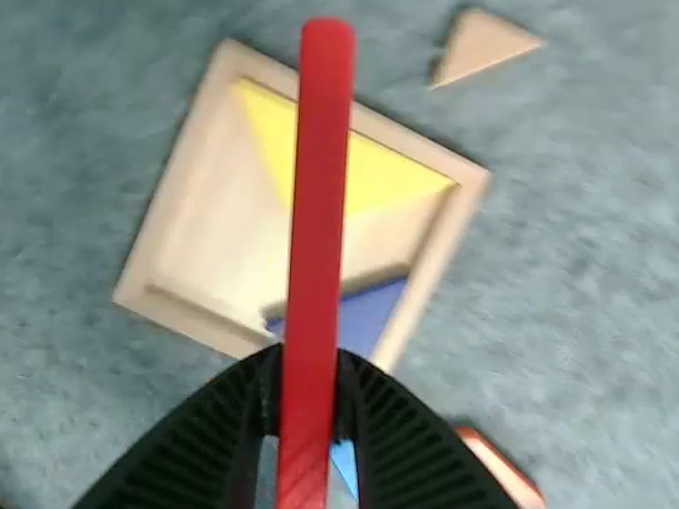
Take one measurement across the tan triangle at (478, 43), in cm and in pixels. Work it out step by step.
Real span ≈ 2.4 cm
Endpoints: (465, 10), (488, 68)
Span in the image = sqrt((488 - 465)^2 + (68 - 10)^2) = 62 px
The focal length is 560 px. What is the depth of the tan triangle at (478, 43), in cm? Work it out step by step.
Distance from the camera = focal length * real span / span in the image = 560 * 2.4 / 62 = 21.7 cm
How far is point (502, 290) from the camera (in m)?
0.254
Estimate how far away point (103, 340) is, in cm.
25.4
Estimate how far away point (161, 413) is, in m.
0.261
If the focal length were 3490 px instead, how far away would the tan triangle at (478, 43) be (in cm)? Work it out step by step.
Distance from the camera = focal length * real span / span in the image = 3490 * 2.4 / 62 = 135.1 cm
